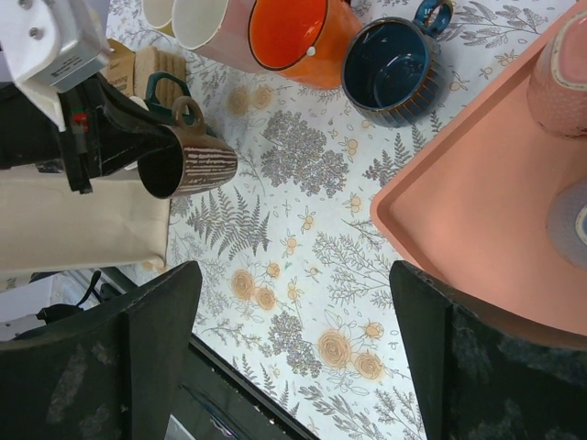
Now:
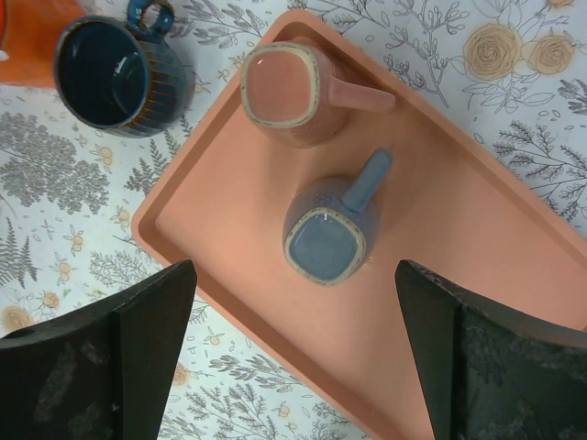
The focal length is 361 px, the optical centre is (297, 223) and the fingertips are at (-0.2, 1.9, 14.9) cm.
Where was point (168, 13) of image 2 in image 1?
[447, 13]
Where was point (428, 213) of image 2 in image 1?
out of view
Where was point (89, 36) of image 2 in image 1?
[378, 34]
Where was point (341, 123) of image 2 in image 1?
out of view
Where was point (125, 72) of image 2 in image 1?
[388, 72]
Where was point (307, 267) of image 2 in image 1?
out of view
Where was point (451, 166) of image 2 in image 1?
out of view
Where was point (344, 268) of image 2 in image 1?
out of view
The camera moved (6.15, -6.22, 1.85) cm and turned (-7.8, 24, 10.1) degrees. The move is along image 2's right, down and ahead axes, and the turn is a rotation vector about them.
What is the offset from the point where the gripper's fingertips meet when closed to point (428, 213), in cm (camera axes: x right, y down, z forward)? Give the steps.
Same point in image 1: out of view, so can't triangulate
Depth by eye ~ 27.8 cm
Right of the camera = (x - centre x) * depth / focal length = (428 - 297) * 27.8 / 361 = 10.1 cm
Down from the camera = (y - centre y) * depth / focal length = (213 - 223) * 27.8 / 361 = -0.8 cm
From the fingertips = (right, down, depth) - fingertips = (10.1, -0.8, 27.8) - (-0.2, 1.9, 14.9) = (10.3, -2.7, 12.9) cm
Between the fingers? no
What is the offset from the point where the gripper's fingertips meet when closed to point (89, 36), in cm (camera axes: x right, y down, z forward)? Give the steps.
Same point in image 1: (378, 34)
Lens distortion: small
With the camera's turn undone = (378, 34) rotated by (7.8, -24, -10.1) degrees = (182, -36)
Shift in x = 182 - 89 = 93 px
Pixels from centre = 182 - 297 = -115 px
Depth = (focal length * move right - pixels from centre * move ahead) / shift = (361 * 6.15 - (-115) * 1.85) / 93 = (2220.15 - (-212.75)) / 93 = 2432.9 / 93 = 26.2 cm
Right of the camera ~ -15.4 cm
Down from the camera ~ -13.9 cm
From the fingertips = (right, down, depth) - fingertips = (-15.4, -13.9, 26.2) - (-0.2, 1.9, 14.9) = (-15.2, -15.8, 11.3) cm
Between the fingers? no
